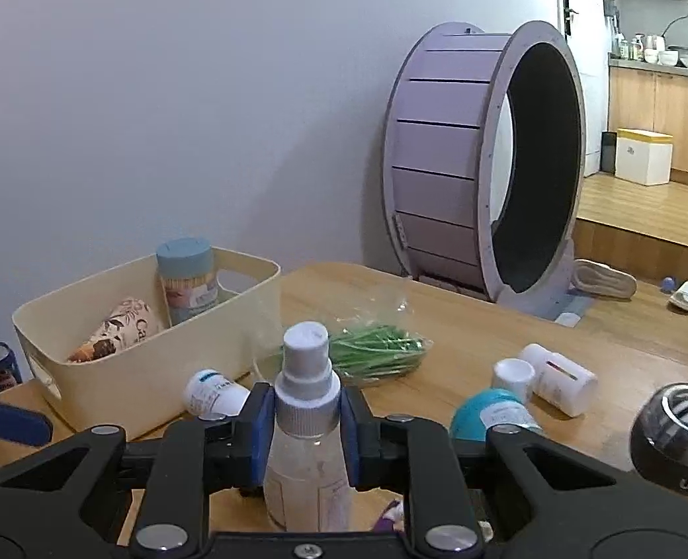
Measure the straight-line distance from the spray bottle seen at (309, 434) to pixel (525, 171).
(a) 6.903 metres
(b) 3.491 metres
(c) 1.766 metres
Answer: (c)
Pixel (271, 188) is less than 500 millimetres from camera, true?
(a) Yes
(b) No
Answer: (b)
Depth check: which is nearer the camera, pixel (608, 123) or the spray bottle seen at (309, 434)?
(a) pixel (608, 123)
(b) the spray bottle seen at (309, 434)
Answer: (b)
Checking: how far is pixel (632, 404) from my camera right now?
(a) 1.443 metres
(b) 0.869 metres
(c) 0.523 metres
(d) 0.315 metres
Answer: (d)
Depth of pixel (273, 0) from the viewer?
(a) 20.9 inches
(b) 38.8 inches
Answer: (b)
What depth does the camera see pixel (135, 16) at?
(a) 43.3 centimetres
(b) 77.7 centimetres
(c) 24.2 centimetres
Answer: (b)
